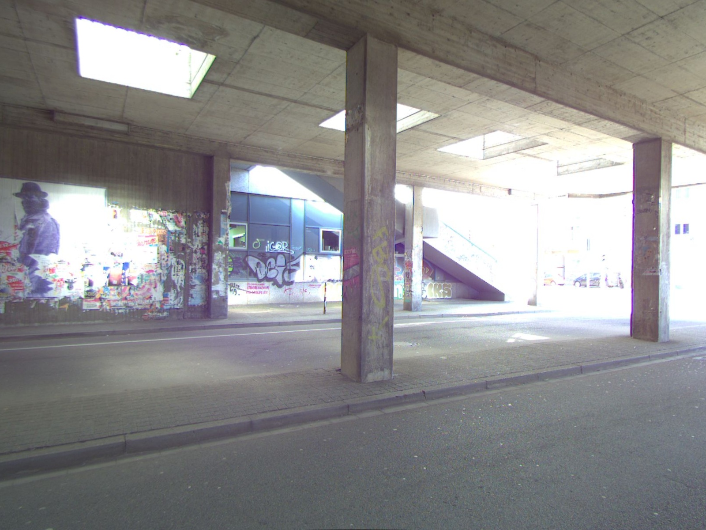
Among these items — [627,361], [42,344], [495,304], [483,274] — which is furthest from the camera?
[483,274]

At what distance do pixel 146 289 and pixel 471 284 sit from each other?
51.1ft

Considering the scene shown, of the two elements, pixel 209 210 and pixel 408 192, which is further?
pixel 408 192

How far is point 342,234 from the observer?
5.58 m

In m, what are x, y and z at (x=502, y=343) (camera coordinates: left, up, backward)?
(-2.77, -1.39, -7.96)

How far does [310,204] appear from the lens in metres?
17.9

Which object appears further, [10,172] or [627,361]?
[10,172]

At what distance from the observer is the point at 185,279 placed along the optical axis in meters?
12.1

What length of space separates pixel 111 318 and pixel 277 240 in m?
7.09

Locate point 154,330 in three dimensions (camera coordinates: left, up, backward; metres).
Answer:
(4.65, -1.46, -10.25)

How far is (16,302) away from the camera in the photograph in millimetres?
10296

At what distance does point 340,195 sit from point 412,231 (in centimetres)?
1068

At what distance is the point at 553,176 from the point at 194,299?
1330 centimetres

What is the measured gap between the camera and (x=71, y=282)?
1081 cm

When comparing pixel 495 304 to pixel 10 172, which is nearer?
pixel 10 172

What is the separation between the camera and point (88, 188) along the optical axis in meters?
11.0

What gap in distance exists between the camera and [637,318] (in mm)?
9081

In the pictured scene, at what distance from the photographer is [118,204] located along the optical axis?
11297mm

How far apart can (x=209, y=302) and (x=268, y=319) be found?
1735mm

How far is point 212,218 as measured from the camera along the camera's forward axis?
12297 millimetres

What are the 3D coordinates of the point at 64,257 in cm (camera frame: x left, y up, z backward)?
(704, 17, -1074)

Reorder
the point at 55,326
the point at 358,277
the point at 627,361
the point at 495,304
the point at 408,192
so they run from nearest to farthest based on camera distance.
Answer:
the point at 358,277 < the point at 627,361 < the point at 55,326 < the point at 408,192 < the point at 495,304

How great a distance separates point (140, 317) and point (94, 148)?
13.9 feet
